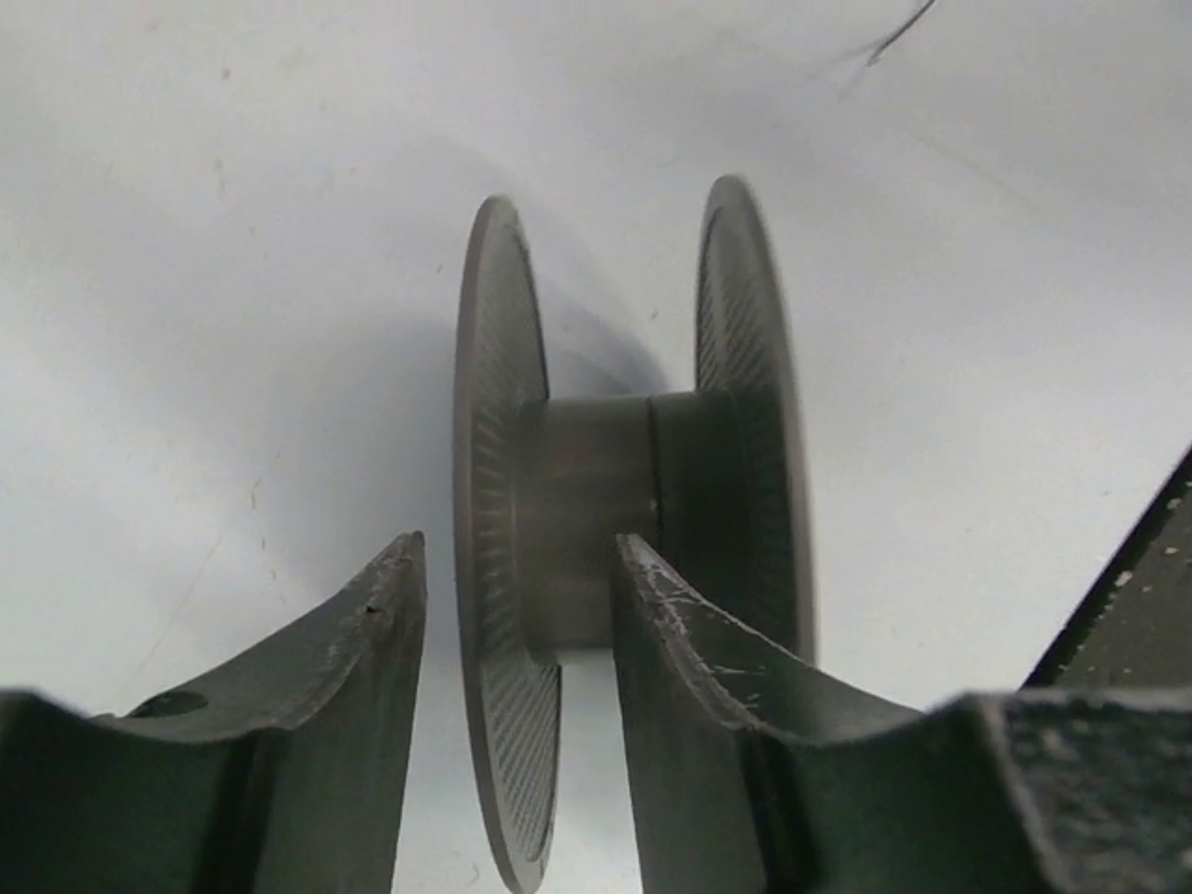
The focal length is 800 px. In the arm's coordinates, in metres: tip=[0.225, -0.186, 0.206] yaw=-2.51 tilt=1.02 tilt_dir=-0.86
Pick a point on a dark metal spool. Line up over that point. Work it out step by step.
Dark metal spool: pixel (671, 470)
Going straight down, the gripper lands at: (548, 554)
Gap right in the image: about 0.030 m
Gap up in the image: about 0.021 m
Image right, in the arm's axes = (cos(yaw), sin(yaw)) = (cos(-2.51), sin(-2.51)) = (-0.807, -0.590)
Image up, in the arm's axes = (-sin(yaw), cos(yaw)) = (0.590, -0.807)
Move = gap right * image right + gap up * image up = 0.030 * (-0.807, -0.590) + 0.021 * (0.590, -0.807) = (-0.012, -0.035) m
New position = tip + move = (0.225, -0.186) + (-0.012, -0.035) = (0.213, -0.221) m
Distance to move = sqrt((-0.012)^2 + (-0.035)^2) = 0.037 m
Lined up already (within 0.02 m)? 0.037 >= 0.02, so no
